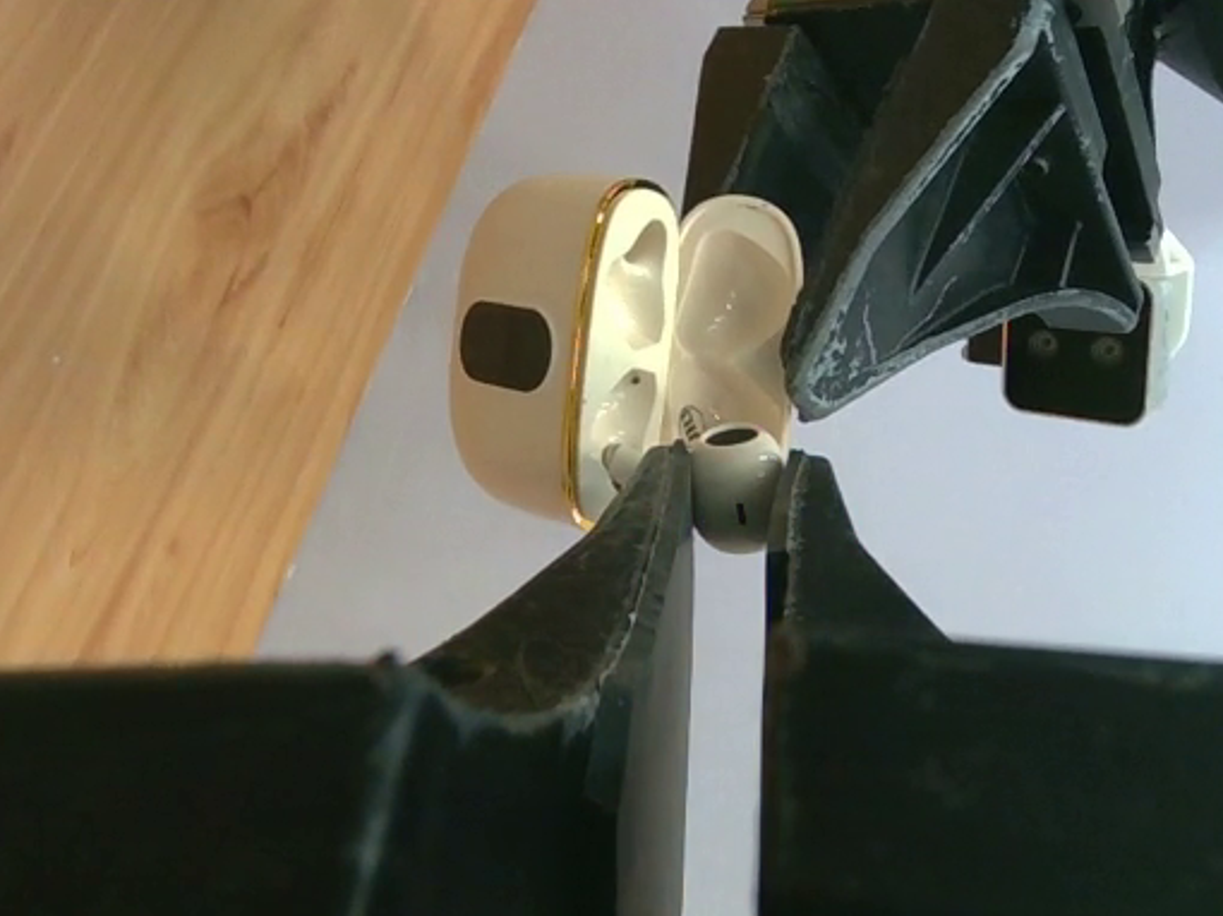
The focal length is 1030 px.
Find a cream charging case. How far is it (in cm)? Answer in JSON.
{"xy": [627, 300], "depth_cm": 15.6}
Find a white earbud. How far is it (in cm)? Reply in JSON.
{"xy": [732, 452], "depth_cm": 13.9}
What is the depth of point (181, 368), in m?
0.401
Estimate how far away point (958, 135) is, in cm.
17.3
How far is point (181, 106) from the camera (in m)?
0.365
